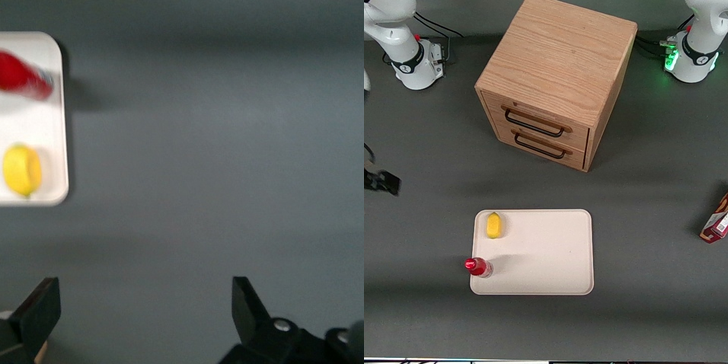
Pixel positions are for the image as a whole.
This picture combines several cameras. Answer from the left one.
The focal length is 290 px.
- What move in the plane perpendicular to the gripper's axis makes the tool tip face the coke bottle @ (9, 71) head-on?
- 16.8 cm left / 15.7 cm up.
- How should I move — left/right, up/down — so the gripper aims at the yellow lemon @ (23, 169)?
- 19.7 cm left / 3.5 cm up.
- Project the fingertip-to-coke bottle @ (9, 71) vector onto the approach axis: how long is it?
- 20.5 cm.
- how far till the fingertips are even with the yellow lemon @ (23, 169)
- 28.5 cm.
